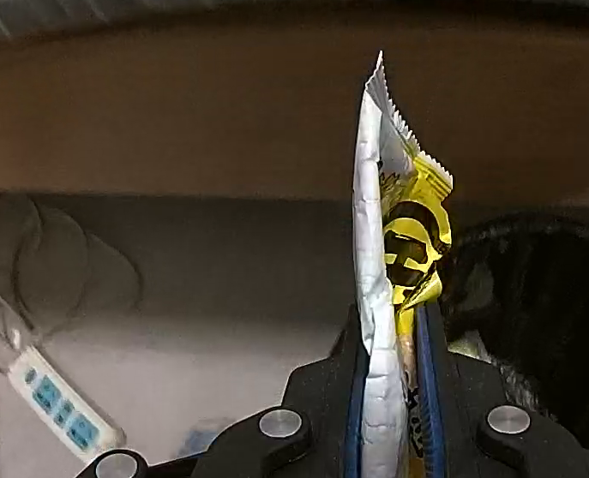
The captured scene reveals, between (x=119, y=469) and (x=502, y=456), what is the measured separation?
57 mm

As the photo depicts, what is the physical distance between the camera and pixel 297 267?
0.610m

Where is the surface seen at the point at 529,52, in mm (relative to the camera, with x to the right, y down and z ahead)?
(100, -81, 202)

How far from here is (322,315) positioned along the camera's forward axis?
585mm

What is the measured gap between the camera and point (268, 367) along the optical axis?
574 millimetres

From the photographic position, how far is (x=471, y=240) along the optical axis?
333 millimetres

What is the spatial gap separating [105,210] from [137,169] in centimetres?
35.8

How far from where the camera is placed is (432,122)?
0.261m

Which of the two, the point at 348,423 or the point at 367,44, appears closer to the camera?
the point at 348,423

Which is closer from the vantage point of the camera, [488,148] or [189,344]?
[488,148]

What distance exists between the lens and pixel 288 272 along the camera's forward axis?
61.0cm

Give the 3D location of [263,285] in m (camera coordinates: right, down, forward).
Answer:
(-0.036, 0.054, 0.608)

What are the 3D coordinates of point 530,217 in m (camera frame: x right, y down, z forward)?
(0.159, -0.014, 0.332)

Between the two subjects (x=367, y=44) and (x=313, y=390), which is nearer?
(x=313, y=390)

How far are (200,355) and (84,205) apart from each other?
10.27 inches

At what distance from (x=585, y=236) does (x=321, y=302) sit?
0.324 metres

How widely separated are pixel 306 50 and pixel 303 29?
0.013 metres

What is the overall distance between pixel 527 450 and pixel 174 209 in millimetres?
622

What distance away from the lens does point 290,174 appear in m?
0.328

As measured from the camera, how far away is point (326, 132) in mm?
281

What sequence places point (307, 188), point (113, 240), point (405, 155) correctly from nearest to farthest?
point (405, 155)
point (307, 188)
point (113, 240)

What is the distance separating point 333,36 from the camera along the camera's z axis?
0.208 meters

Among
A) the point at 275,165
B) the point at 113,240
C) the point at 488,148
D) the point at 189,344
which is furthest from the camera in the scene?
the point at 113,240
